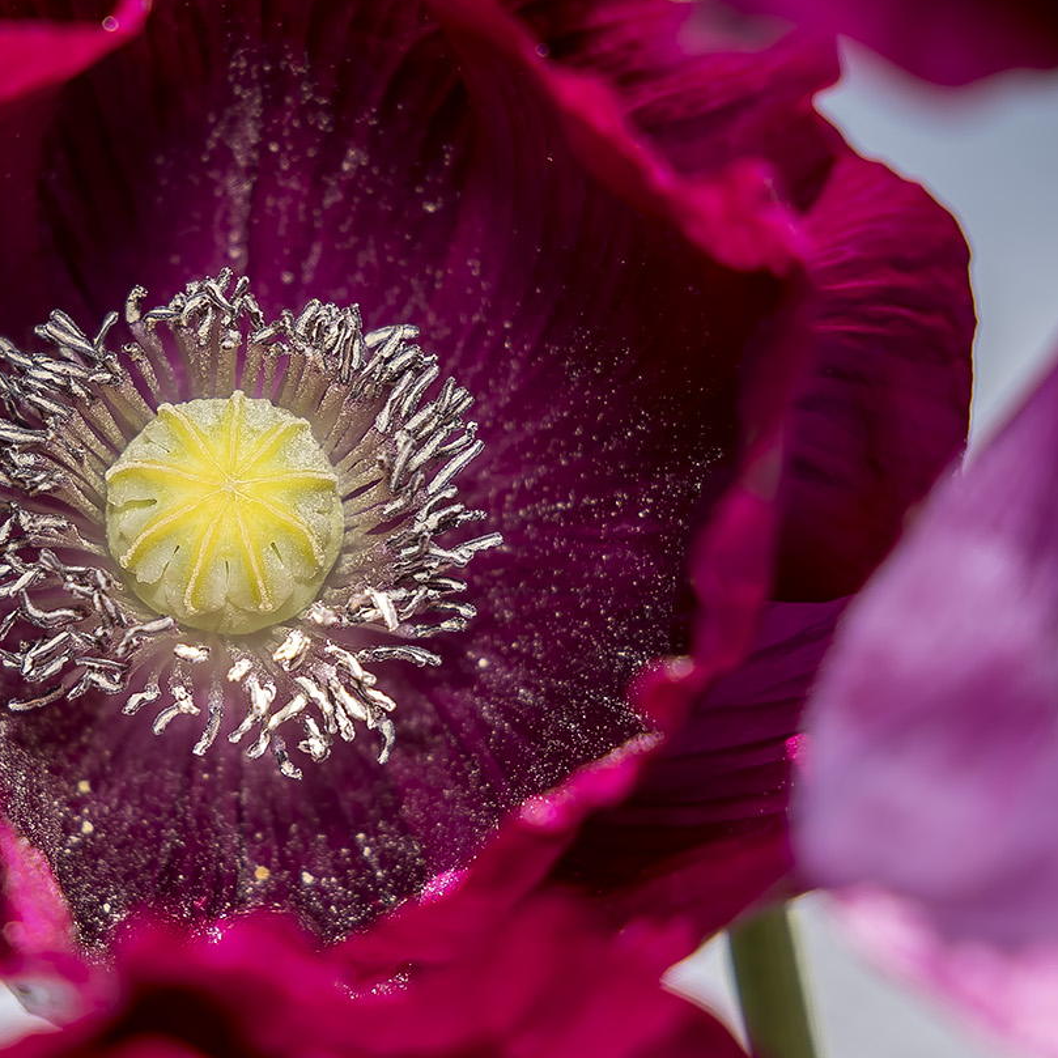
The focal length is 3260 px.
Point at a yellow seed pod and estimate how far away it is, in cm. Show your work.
Location: (224, 513)
Endpoints: (134, 437), (317, 594)
Span in the image = √((317 - 134)² + (594 - 437)²) = 241 px
True span ≈ 1.7 cm
Distance from the camera = focal length × true span / span in the image = 3260 × 1.7 / 241 = 23.0 cm
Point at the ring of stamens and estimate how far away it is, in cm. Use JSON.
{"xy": [187, 489], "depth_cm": 22.5}
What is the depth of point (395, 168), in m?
0.214
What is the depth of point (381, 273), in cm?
22.2
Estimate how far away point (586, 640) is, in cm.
20.9
